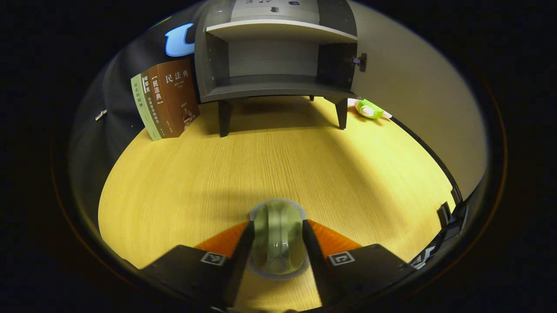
- Measure pixel (204, 82) to the yellow wooden table at (209, 173), straight line. No need to be exact.
- Looks like 21cm.
- Measure how much further back the grey cabinet at (273, 82) is relative to the yellow wooden table at (209, 173). No need to be exact.
- About 5cm.
- Can you tell how far pixel (224, 63) is from the camera? No need to be exact.
- It's about 32cm away.
- I need to know if pixel (189, 96) is closer than 30cm to the camera. Answer yes or no.
- No.
- In the actual world, pixel (328, 162) is how far from the grey cabinet at (273, 82)? No need to be exact.
- About 25cm.
